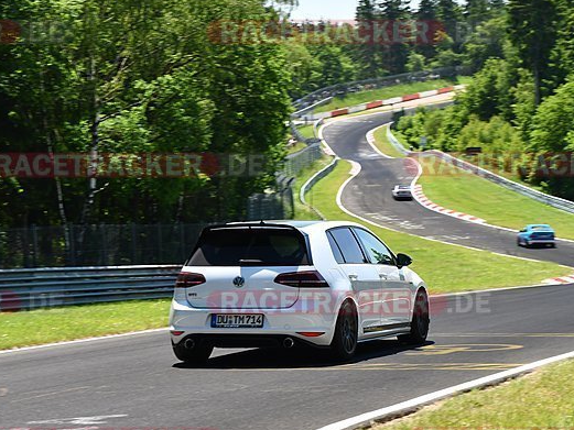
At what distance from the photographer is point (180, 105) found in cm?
3592

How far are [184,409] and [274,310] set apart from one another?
291 cm

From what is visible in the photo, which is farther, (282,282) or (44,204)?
(44,204)

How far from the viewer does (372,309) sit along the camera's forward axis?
43.1 ft

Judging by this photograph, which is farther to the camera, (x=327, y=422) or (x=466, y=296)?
(x=466, y=296)

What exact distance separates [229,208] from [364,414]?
116 feet

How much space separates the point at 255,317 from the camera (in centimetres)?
1170

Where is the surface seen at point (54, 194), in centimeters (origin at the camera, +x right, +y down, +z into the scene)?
(-811, -74, 3628)

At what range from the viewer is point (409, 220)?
2527 inches

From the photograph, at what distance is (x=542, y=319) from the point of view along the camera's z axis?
746 inches

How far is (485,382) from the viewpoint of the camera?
400 inches

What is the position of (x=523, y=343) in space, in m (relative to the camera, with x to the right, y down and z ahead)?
(3.38, 1.84, 14.47)

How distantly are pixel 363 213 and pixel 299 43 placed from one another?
1216 centimetres

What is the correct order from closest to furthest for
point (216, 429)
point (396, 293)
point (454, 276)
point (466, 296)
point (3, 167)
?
point (216, 429) < point (396, 293) < point (466, 296) < point (3, 167) < point (454, 276)

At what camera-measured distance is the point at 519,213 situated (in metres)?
68.3

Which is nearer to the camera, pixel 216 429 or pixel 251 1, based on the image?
pixel 216 429

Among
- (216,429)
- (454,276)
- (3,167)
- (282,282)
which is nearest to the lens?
(216,429)

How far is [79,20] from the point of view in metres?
33.8

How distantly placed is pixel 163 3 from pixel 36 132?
624cm

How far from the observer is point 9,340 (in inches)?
676

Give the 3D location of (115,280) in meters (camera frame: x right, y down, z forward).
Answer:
(-4.76, 1.83, 28.77)

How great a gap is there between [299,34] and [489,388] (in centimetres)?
5604

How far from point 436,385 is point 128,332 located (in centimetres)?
941
